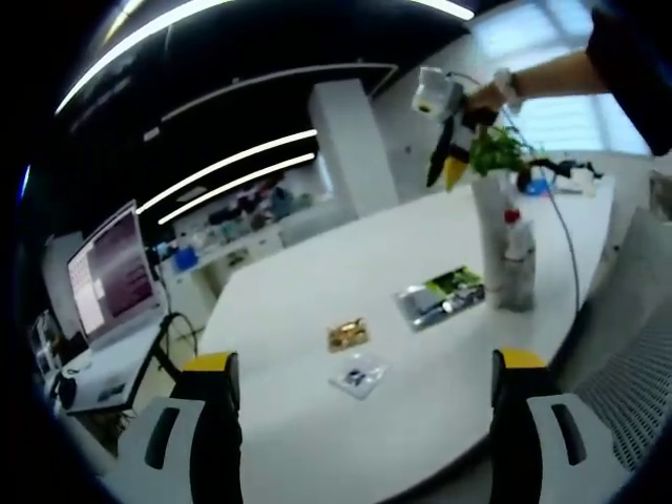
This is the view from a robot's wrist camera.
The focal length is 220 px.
Say how far the surface at <246, 85> is from the surface at <365, 85>.
A: 127 cm
B: 205 cm
B: 205 cm
Say how far the surface at <442, 351> is from the surface at <242, 322>.
A: 46 cm
B: 85 cm
C: 156 cm
D: 287 cm
A: 46 cm
Say how far the surface at <444, 158> is from the surface at <272, 387>.
A: 9 cm
B: 25 cm
C: 15 cm
D: 44 cm
D: 44 cm
Guess how far the surface at <312, 95> is from the lens.
A: 813 cm
B: 240 cm
C: 441 cm
D: 1497 cm
B: 240 cm
Estimate how far from the lens the surface at <246, 85> is.
A: 101 cm
B: 55 cm
C: 185 cm
C: 185 cm
the surface at <242, 322> vs the surface at <444, 158>, which is further away
A: the surface at <444, 158>
B: the surface at <242, 322>
B: the surface at <242, 322>
